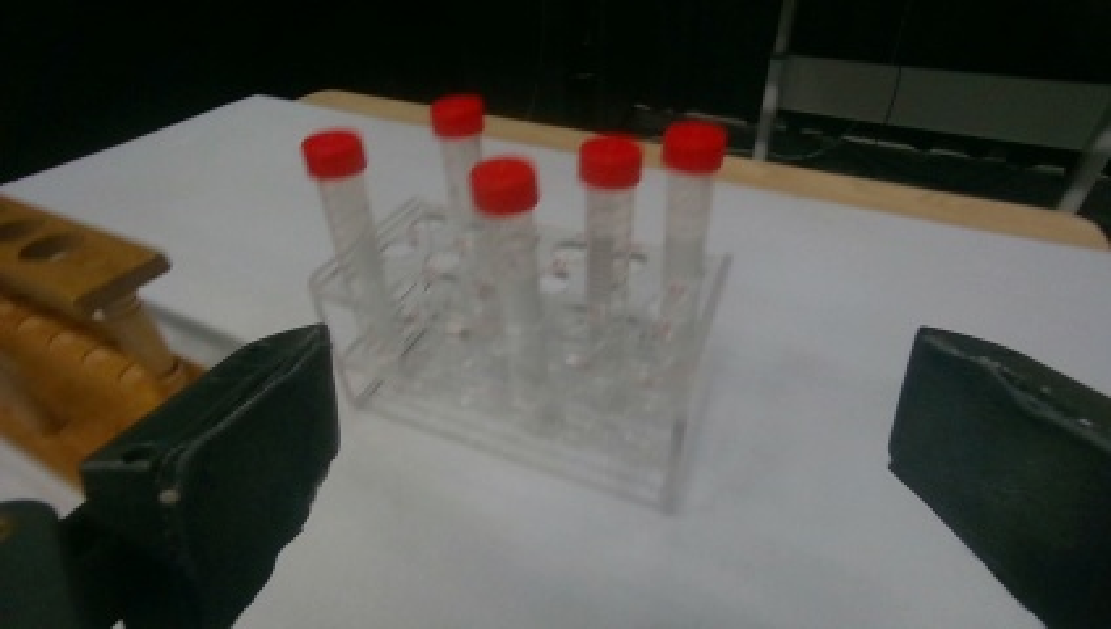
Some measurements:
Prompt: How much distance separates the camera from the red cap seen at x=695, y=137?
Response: 18.8 cm

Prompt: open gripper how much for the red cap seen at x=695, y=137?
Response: 1.9 cm

